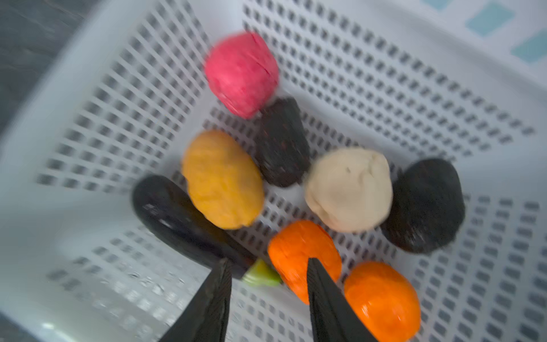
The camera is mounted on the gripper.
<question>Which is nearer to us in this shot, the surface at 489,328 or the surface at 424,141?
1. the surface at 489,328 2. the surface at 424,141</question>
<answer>1.</answer>
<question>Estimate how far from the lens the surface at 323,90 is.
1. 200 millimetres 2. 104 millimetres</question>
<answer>1.</answer>
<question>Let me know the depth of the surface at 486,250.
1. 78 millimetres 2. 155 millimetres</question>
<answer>2.</answer>
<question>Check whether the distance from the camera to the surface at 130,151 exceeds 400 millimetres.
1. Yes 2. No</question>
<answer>2.</answer>
